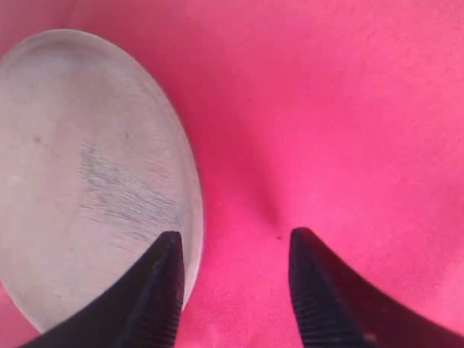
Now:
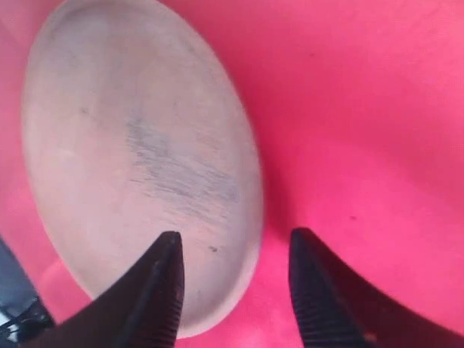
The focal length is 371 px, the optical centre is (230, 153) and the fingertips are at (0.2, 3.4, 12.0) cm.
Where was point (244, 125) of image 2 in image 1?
[190, 157]
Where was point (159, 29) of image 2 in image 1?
[117, 70]
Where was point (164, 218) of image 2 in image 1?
[111, 242]
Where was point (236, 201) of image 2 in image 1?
[181, 225]
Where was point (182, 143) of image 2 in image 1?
[132, 172]
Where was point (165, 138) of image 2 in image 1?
[116, 167]
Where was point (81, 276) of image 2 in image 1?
[22, 302]
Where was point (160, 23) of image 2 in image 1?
[118, 65]
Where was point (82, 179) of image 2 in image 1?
[32, 205]
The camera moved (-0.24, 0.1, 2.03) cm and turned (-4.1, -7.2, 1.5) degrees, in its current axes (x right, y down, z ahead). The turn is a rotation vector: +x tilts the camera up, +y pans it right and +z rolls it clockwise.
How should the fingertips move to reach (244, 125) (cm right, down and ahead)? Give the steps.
Same point in image 1: (190, 157)
Lens distortion: small
Without the rotation = (190, 157) rotated by (4.1, 7.2, -1.5) degrees = (237, 131)
Shift in x = 237 − 244 = -7 px, too small to triangulate
Depth ≈ 12.8 cm
Right of the camera = (x − centre x) × depth / focal length = (244 − 230) × 12.8 / 371 = 0.5 cm
Down from the camera = (y − centre y) × depth / focal length = (125 − 153) × 12.8 / 371 = -1.0 cm
Offset = (right, down, depth) − fingertips = (0.5, -1.0, 12.8) − (0.2, 3.4, 12.0) = (0.3, -4.4, 0.8) cm
Would closing now pinch that exact spot? no
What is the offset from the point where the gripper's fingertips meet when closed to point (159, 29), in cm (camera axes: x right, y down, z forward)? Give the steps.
Same point in image 1: (117, 70)
Lens distortion: small
Without the rotation = (117, 70) rotated by (4.1, 7.2, -1.5) degrees = (162, 47)
Shift in y = 47 − 29 = 18 px
Pixels from centre = 47 − 153 = -106 px
Depth = (focal length × move down − pixels from centre × move ahead) / shift = (371 × 0.1 − (-106) × 2.03) / 18 = (37.1 − (-215.18)) / 18 = 252.28 / 18 = 14.0 cm
Right of the camera = (x − centre x) × depth / focal length = (159 − 230) × 14.0 / 371 = -2.7 cm
Down from the camera = (y − centre y) × depth / focal length = (29 − 153) × 14.0 / 371 = -4.7 cm
Offset = (right, down, depth) − fingertips = (-2.7, -4.7, 14.0) − (0.2, 3.4, 12.0) = (-2.9, -8.1, 2.0) cm
Would closing now pinch that exact spot? no
